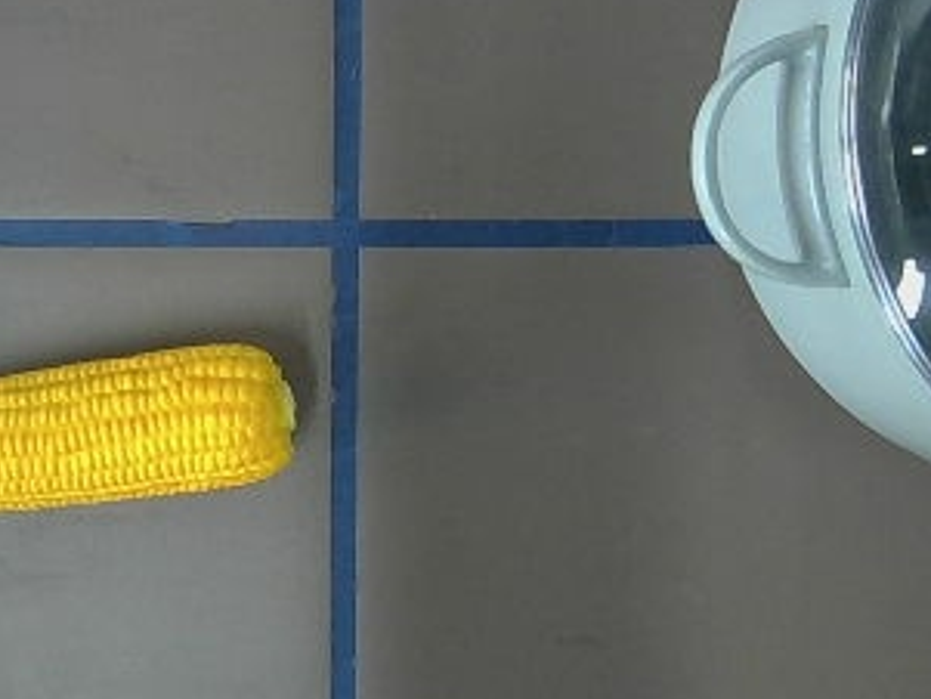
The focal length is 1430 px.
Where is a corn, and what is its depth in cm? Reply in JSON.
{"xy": [180, 419], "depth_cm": 47.6}
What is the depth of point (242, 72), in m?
0.52
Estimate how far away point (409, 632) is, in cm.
53.0
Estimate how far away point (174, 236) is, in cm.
51.9
